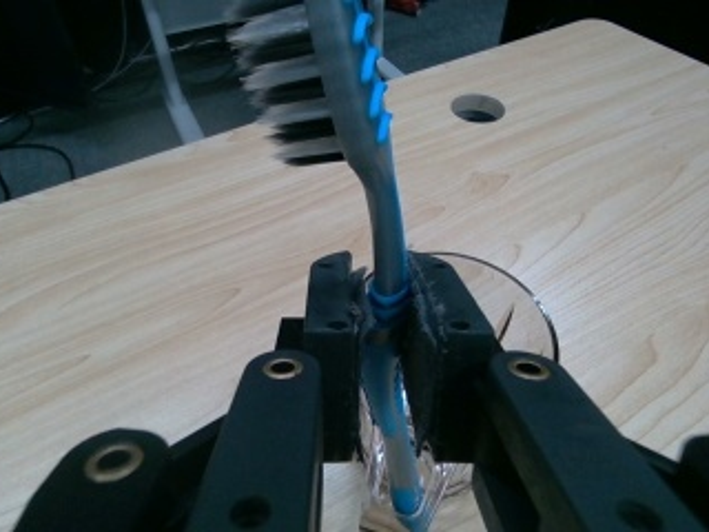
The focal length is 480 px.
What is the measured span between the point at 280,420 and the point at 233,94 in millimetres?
1788

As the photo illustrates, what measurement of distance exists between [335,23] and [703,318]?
0.328 meters

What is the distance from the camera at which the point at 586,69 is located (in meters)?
0.500

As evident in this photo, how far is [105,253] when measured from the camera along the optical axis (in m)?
0.333

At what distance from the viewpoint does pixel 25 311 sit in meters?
0.300

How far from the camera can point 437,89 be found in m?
0.475

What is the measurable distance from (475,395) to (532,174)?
35.0 centimetres

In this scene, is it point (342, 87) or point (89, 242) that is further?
point (89, 242)

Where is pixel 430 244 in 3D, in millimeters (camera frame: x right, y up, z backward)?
(53, 15, -341)

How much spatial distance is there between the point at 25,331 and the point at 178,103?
1390 millimetres

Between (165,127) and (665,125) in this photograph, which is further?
(165,127)

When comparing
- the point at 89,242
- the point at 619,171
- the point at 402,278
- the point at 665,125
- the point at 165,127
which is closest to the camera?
the point at 402,278

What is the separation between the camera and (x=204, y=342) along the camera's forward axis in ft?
0.943

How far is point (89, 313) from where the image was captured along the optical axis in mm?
299

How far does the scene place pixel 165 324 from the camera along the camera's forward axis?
0.970ft

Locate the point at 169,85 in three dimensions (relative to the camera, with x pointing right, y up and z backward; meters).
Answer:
(-0.586, 0.571, -1.488)

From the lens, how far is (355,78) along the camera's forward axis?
0.241 feet
